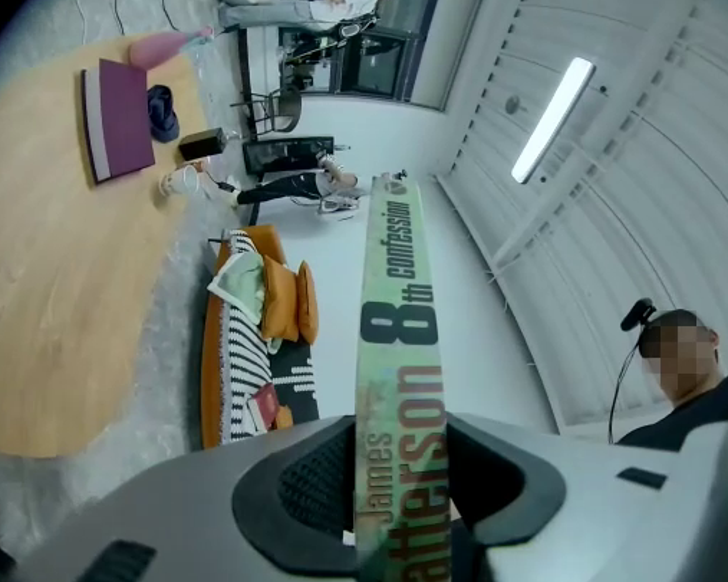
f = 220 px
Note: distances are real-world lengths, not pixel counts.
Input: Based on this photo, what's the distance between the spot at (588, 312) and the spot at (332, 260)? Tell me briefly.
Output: Just about 2.42 meters.
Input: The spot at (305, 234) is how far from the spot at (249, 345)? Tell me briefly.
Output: 1.55 meters
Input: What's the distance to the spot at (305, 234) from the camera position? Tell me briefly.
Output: Approximately 2.39 meters.
